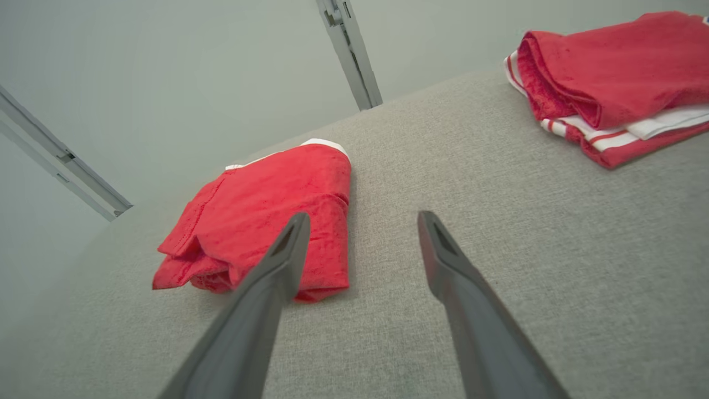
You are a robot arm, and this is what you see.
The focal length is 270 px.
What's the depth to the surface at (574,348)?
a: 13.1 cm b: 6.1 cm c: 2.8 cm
a
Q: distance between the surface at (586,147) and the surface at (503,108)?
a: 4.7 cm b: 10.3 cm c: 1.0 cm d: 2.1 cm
b
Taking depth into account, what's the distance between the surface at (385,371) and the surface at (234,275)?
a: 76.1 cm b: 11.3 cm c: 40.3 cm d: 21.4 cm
b
